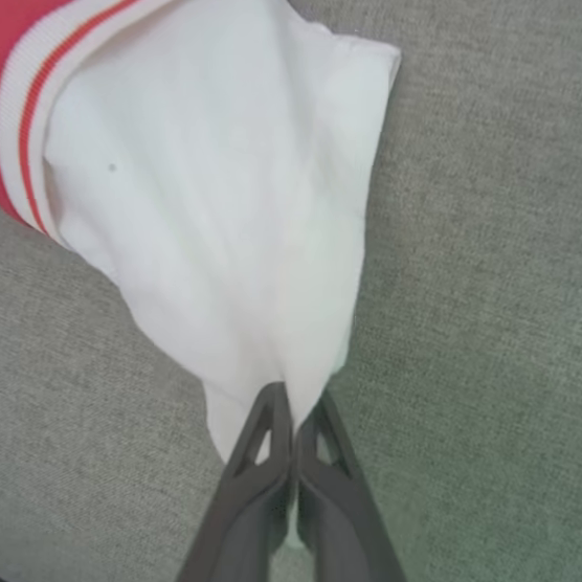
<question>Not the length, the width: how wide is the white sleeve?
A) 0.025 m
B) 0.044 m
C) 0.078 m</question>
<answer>C) 0.078 m</answer>
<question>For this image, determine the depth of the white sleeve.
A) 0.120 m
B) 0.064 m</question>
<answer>A) 0.120 m</answer>
